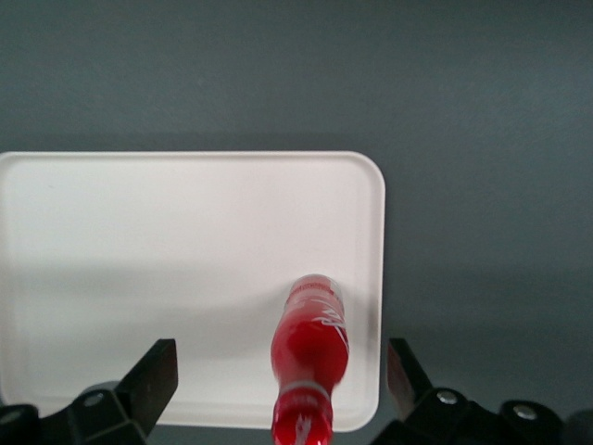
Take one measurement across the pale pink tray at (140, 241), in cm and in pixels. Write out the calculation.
True size ≈ 27.1 cm
Edges: (192, 152), (192, 425)
Size in pixels = 425 - 152 = 273 px
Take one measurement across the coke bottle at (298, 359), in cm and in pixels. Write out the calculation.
True size ≈ 4.5 cm
Edges: (271, 359), (347, 359)
Size in pixels = 347 - 271 = 76 px
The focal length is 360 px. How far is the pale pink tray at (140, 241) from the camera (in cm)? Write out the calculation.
Depth = focal length · true size / size in pixels = 360 · 27.1 / 273 = 35.7 cm
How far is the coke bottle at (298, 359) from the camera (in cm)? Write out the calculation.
Depth = focal length · true size / size in pixels = 360 · 4.5 / 76 = 21.3 cm
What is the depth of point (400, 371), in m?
0.11
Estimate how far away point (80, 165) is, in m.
0.34
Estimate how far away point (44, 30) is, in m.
0.33
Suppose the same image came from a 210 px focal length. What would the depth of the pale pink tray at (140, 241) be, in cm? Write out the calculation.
Depth = focal length · true size / size in pixels = 210 · 27.1 / 273 = 20.8 cm
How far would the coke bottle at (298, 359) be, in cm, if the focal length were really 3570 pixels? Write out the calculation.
Depth = focal length · true size / size in pixels = 3570 · 4.5 / 76 = 211.4 cm
